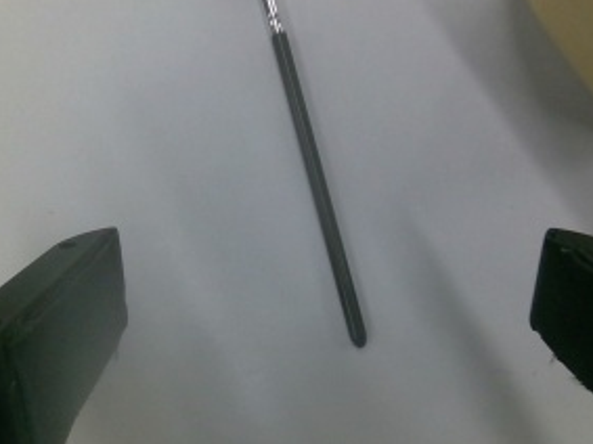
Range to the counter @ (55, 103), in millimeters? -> In this image, the depth of the counter @ (55, 103) is roughly 178 mm.
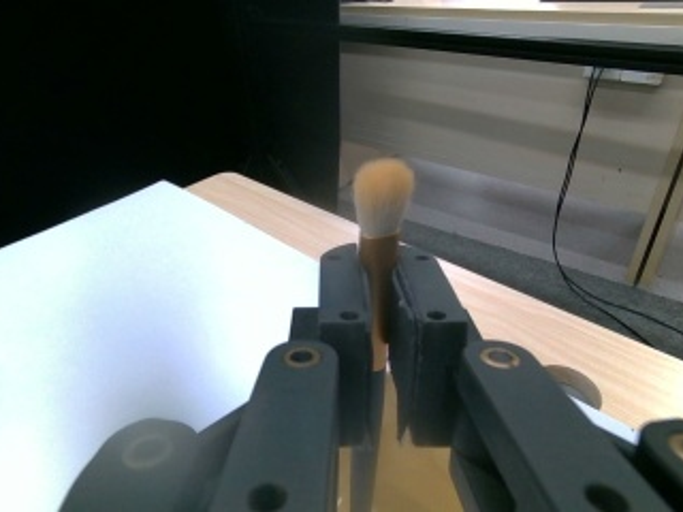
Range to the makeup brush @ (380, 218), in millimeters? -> In this image, the depth of the makeup brush @ (380, 218) is roughly 93 mm.
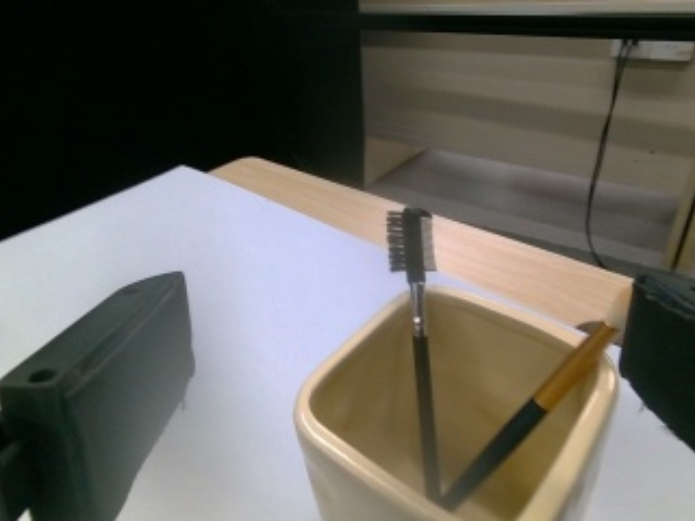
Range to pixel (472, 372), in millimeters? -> In this image, the depth of pixel (472, 372) is roughly 193 mm.
